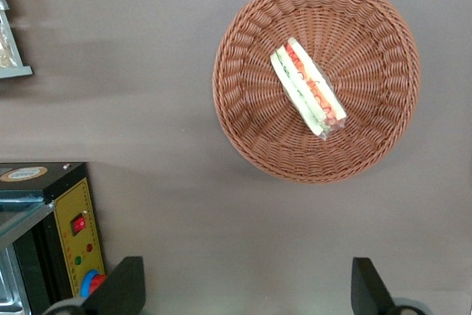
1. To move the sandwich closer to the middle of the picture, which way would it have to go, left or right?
left
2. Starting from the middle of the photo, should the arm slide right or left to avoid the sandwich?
left
